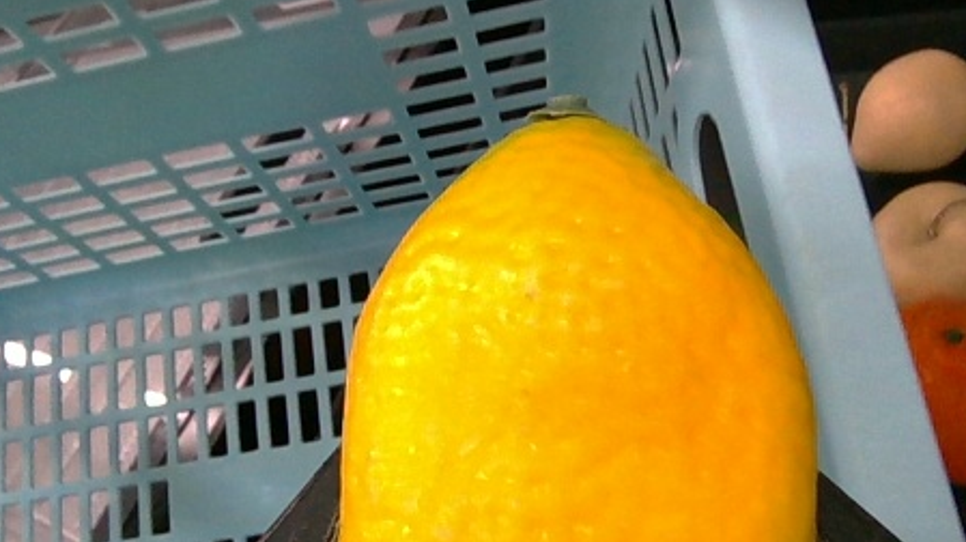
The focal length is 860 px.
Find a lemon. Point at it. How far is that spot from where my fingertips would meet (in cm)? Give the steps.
Where the fingertips would meet: pixel (553, 474), depth ≈ 10.0 cm
Lemon: pixel (573, 401), depth ≈ 7.1 cm
Forward = object depth − fingertip depth = 7.1 − 10.0 = -2.9 cm
Right of the fingertips ≈ -0.1 cm
Down from the fingertips ≈ -1.3 cm
Straight-line distance = √(forward² + right² + down²) = √((-2.9)² + (-0.1)² + (-1.3)²) = 3.2 cm
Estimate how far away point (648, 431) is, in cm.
7.1
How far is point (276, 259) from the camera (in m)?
0.362
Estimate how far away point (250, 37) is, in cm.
24.4
